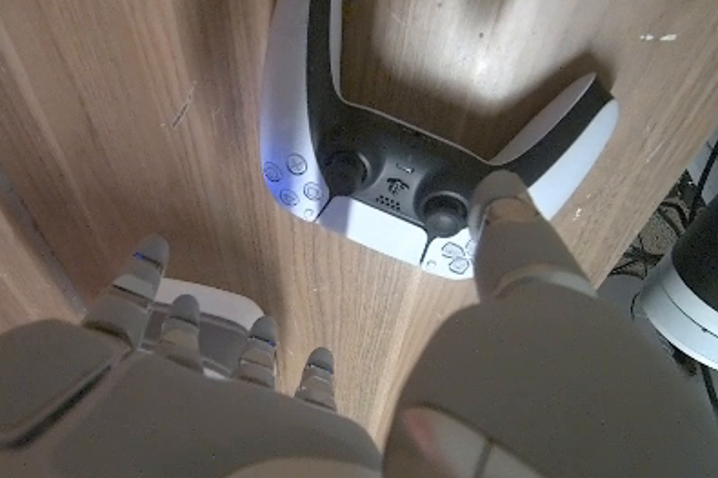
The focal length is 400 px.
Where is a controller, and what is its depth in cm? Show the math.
Position in the image: (366, 175)
Endpoints: (264, 67), (566, 198)
Size in the image = sqrt((566 - 264)**2 + (198 - 67)**2) = 329 px
Physical size ~ 14.8 cm
Depth = focal length * physical size / size in the image = 400 * 14.8 / 329 = 18.0 cm
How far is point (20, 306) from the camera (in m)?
0.51
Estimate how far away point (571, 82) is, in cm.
18.5
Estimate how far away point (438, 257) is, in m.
0.21
